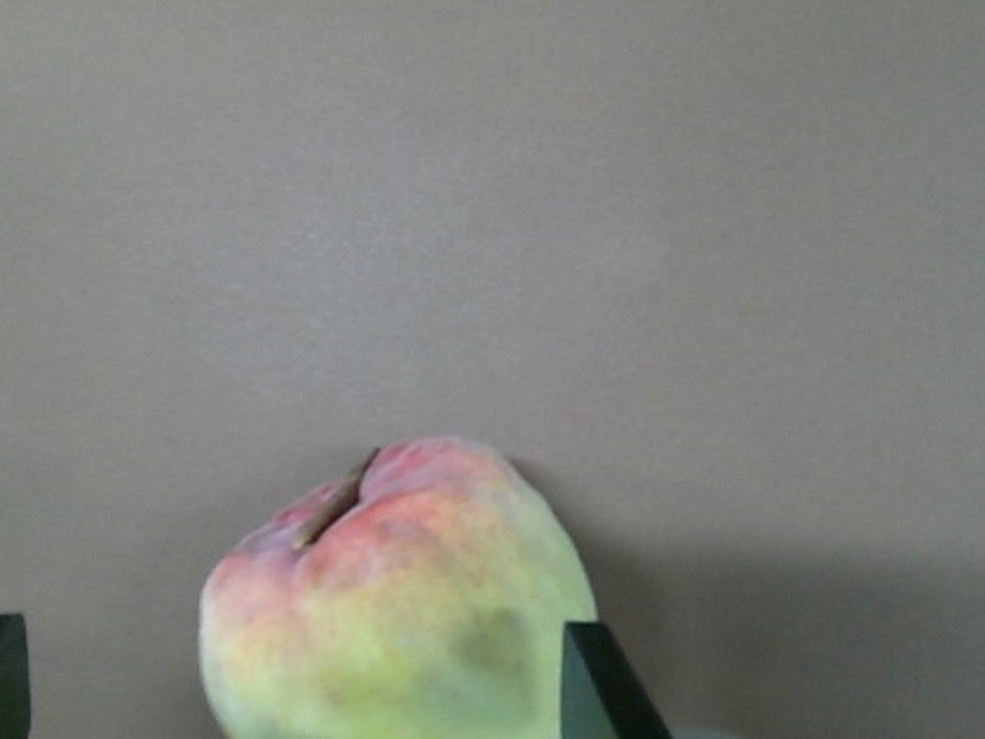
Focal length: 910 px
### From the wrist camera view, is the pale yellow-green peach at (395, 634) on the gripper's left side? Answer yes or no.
No.

